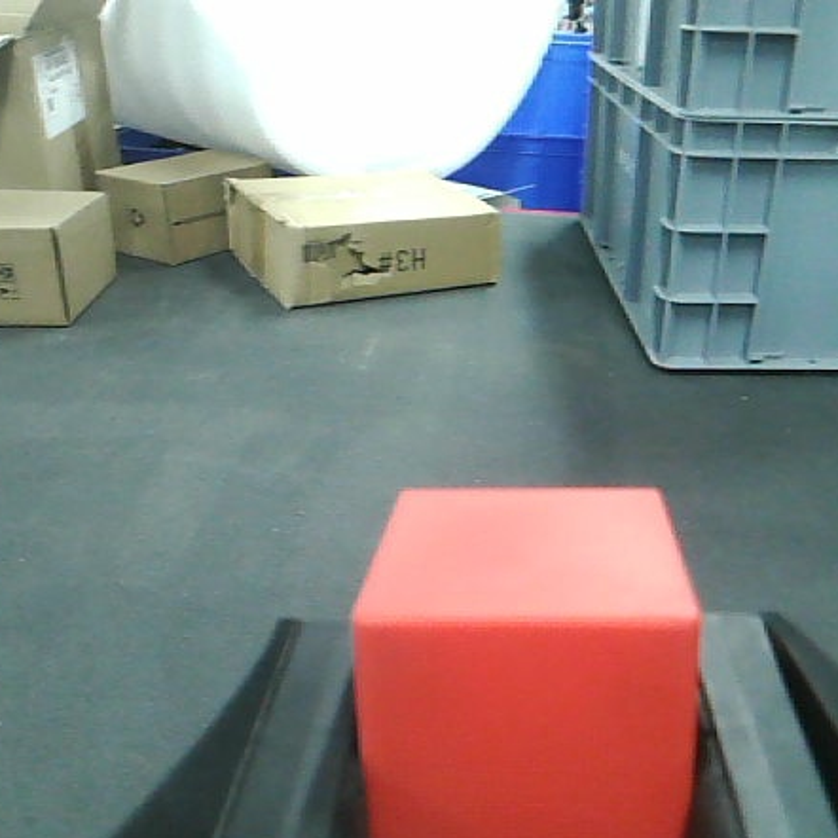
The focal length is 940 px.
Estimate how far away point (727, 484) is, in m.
0.701
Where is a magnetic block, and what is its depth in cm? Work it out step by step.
Location: (528, 617)
Edge pixels: (357, 692), (696, 692)
Size in pixels = 696 − 357 = 339 px
True size ≈ 3.2 cm
Depth = focal length × true size / size in pixels = 940 × 3.2 / 339 = 8.9 cm
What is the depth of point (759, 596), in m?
0.575
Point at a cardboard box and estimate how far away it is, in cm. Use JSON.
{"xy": [368, 236], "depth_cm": 101.6}
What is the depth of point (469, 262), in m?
1.084
